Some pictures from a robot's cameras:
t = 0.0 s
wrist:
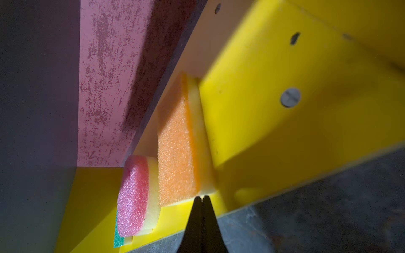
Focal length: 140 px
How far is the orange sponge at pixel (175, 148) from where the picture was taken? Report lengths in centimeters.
13.3 cm
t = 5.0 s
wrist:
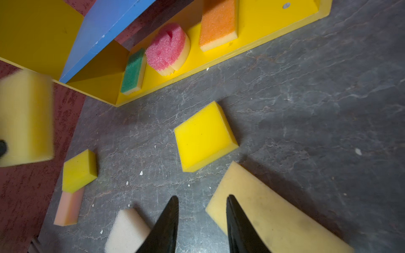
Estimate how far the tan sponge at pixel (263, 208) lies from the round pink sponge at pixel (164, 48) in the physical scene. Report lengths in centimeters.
30.0 cm
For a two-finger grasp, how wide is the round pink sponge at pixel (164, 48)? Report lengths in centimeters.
9.5 cm
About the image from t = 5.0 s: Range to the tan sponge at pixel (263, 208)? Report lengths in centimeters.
14.5 cm
